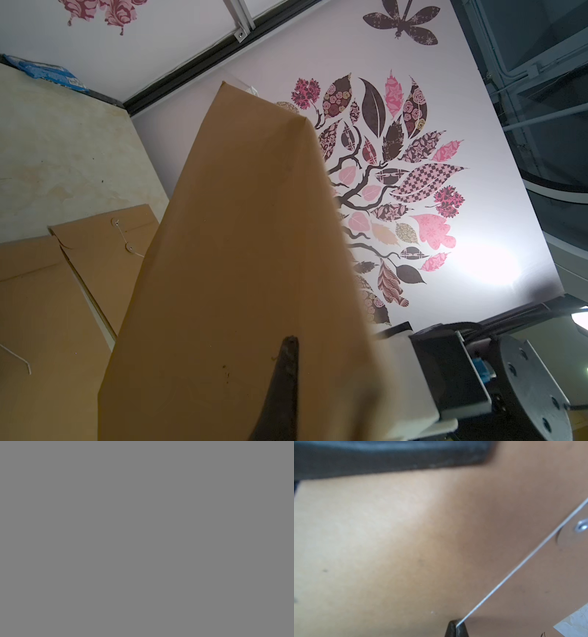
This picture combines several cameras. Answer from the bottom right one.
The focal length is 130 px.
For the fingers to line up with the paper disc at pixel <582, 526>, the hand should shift 6 centimetres right.
